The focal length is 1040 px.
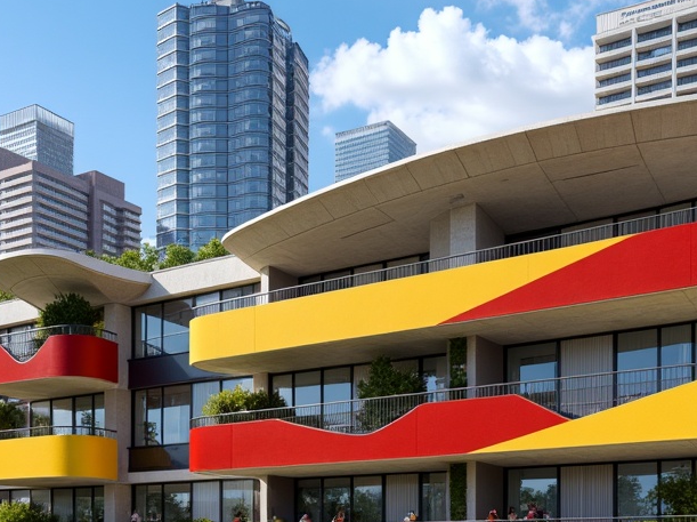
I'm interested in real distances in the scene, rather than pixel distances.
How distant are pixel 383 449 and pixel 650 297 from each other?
29.4ft

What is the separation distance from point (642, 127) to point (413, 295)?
8.08 metres

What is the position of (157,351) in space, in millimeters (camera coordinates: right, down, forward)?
(-7538, 3571, 40832)

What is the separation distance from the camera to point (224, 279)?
1531 inches

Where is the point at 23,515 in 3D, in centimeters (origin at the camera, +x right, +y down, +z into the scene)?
(-1270, 993, 3987)

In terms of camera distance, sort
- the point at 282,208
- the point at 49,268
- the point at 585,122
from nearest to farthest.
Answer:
the point at 585,122, the point at 282,208, the point at 49,268

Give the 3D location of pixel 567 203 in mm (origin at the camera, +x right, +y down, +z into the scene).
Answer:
(6501, -1677, 31125)

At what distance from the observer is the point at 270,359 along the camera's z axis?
34.9 m

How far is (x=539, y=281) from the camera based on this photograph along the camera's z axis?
1113 inches

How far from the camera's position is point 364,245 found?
34.9m

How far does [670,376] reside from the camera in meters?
28.1

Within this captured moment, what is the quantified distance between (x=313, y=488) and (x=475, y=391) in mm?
8218

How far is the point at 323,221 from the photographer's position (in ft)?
109

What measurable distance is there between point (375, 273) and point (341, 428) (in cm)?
518

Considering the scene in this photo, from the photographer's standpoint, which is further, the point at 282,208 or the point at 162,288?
the point at 162,288

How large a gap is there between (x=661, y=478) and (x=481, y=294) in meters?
6.97

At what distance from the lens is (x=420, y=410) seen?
29.9 metres

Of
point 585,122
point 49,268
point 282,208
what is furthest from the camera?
point 49,268

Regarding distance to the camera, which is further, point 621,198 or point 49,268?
point 49,268

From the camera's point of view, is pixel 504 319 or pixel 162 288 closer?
pixel 504 319

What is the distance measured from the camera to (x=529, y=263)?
93.5 ft

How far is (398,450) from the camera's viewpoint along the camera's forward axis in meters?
30.1

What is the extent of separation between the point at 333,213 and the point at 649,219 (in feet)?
31.2
